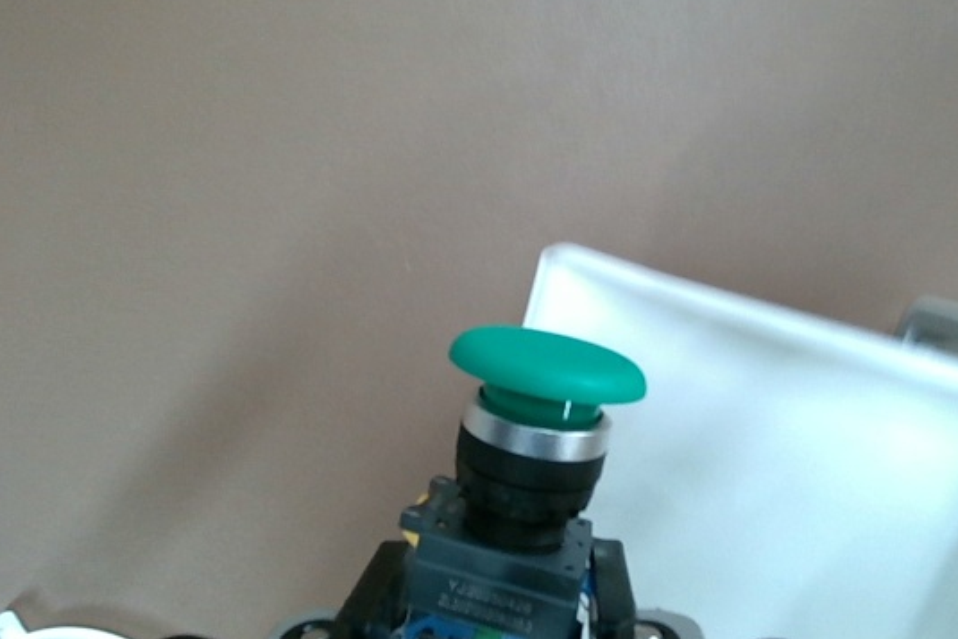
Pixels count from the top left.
If the white drawer tray at pixel (831, 491) were picked up and set down at the green cap at pixel (545, 360), which way would it have moved across the image: left or right?
=> Left
Considering only the image's vertical axis, to reach the white drawer tray at pixel (831, 491), which way does the green cap at pixel (545, 360) need to move?
=> Down
Moving the green cap at pixel (545, 360) so it sits at the white drawer tray at pixel (831, 491): farther from the camera, or closer to the camera?
=> Farther
